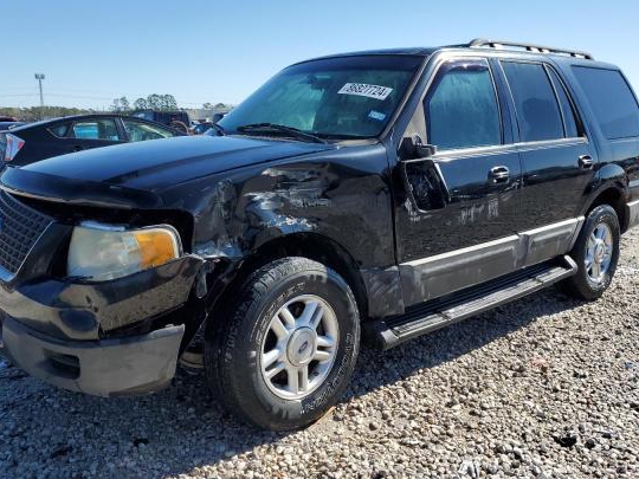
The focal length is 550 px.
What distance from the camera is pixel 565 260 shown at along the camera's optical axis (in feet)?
14.7

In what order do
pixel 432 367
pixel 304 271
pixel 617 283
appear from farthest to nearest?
pixel 617 283 > pixel 432 367 > pixel 304 271

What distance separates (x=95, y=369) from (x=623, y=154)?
4.68 m

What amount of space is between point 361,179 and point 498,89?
1.58 m

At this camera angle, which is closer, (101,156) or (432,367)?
(101,156)

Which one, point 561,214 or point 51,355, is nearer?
point 51,355

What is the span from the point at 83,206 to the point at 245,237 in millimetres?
714

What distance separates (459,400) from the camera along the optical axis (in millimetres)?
3146

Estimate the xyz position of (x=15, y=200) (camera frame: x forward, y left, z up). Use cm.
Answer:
(270, 147, 19)

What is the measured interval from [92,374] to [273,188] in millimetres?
1104

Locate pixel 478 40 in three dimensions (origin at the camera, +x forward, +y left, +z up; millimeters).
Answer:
(3984, -1156, 1443)

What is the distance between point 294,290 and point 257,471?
32.6 inches

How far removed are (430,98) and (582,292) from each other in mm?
2488

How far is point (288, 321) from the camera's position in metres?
2.69

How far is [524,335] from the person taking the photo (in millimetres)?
4096

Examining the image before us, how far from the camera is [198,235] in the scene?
2.37m

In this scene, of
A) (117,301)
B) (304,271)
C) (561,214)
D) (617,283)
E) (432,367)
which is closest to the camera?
(117,301)

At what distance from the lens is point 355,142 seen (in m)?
3.04

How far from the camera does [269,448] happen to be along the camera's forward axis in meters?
2.67

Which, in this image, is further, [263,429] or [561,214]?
[561,214]

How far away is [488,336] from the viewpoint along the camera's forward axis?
13.3ft

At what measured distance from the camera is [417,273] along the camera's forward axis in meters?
3.18

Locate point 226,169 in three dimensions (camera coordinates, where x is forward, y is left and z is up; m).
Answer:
(2.52, 0.42, 0.32)
